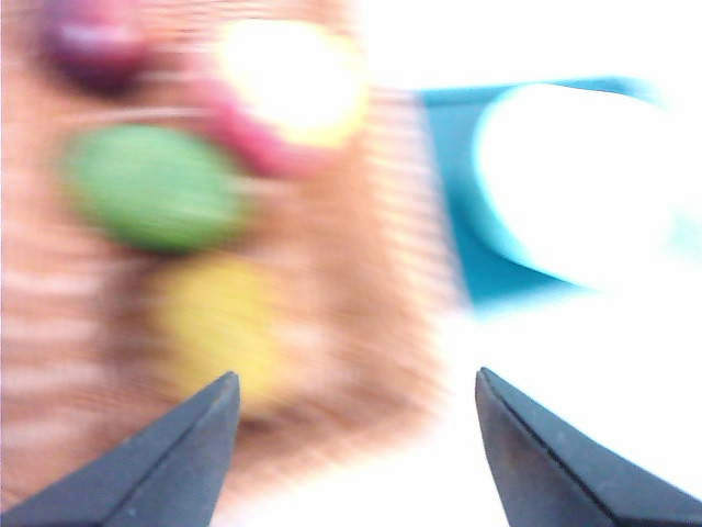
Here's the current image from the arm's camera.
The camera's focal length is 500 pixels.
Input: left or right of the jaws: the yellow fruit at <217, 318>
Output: left
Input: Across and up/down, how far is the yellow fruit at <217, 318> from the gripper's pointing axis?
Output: left: 61 mm / down: 25 mm
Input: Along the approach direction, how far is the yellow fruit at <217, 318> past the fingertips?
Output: around 86 mm
